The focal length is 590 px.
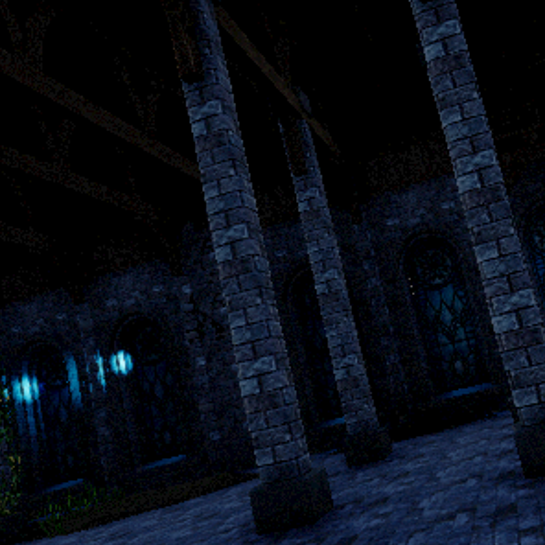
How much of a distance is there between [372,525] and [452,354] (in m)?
8.95

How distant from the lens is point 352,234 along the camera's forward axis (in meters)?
14.9

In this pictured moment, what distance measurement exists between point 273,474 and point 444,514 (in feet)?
7.25

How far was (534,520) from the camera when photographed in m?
4.27

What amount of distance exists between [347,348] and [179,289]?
6882mm

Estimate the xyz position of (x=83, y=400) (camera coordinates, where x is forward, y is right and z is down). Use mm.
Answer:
(17201, -4853, 3522)

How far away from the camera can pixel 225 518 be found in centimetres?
851

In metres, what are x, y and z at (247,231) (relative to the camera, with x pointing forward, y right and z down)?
(7.37, -0.23, -0.48)

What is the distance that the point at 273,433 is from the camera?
685 centimetres

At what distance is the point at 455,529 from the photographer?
4.66 m

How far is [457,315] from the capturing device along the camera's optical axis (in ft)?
45.7

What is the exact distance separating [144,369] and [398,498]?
11.5 m

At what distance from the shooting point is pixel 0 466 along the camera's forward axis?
13.4 metres

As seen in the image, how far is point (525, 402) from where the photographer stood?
19.0 feet

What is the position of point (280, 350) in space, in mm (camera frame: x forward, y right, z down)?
(7209, 155, 965)

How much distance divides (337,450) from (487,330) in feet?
14.6

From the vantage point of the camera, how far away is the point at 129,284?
674 inches
